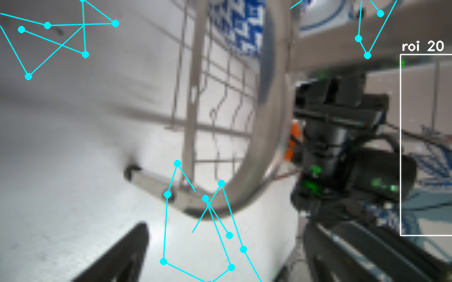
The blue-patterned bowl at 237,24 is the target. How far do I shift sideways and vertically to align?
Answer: That's 1.2 cm right and 10.8 cm up.
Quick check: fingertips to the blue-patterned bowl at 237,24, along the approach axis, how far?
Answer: The blue-patterned bowl at 237,24: 9.8 cm.
